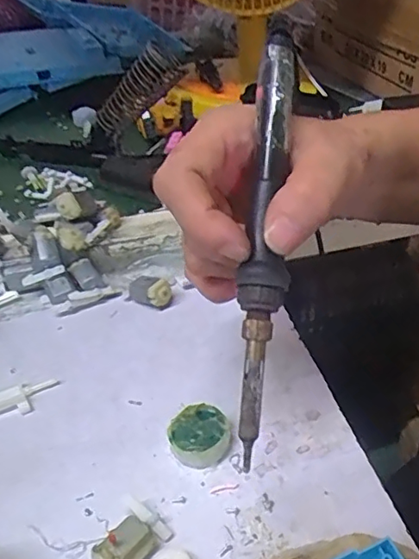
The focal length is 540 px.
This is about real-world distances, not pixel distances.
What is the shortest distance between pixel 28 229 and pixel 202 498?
25.0cm

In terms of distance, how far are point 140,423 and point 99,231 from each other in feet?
0.596

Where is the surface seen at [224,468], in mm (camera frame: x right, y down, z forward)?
(9, 106, 294)

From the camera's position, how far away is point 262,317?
223 millimetres

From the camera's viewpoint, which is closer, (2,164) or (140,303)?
(140,303)

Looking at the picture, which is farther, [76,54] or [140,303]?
[76,54]

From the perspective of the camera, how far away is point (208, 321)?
1.278ft

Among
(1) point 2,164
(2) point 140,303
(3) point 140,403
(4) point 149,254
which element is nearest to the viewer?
(3) point 140,403

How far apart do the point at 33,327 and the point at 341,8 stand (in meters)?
0.586

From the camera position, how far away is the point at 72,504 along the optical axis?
28.7cm

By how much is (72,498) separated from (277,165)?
199 millimetres

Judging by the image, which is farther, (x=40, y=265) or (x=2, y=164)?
(x=2, y=164)

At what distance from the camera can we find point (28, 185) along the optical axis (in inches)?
21.74

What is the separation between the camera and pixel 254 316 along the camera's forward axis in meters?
0.223

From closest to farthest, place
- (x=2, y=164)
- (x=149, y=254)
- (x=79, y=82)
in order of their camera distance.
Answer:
1. (x=149, y=254)
2. (x=2, y=164)
3. (x=79, y=82)

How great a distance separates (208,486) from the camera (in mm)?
287

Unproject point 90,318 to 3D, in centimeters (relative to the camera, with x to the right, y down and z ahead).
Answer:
(-8.1, 3.1, 40.5)

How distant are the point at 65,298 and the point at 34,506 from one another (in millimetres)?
156

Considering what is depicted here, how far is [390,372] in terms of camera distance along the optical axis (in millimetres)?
1021

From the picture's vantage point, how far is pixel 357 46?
718 millimetres

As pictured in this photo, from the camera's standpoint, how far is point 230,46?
87.1cm

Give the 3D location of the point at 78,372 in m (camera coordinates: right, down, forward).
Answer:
(-0.080, 0.062, 0.362)

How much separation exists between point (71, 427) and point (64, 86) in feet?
1.737
